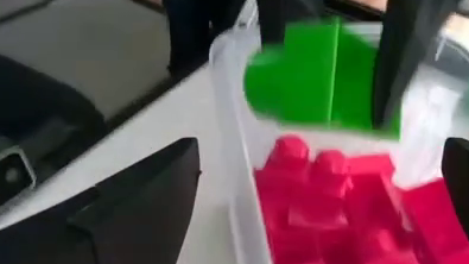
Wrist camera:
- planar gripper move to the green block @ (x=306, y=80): 0 centimeters left, 2 centimeters up.
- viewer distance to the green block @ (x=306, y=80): 12 centimeters.
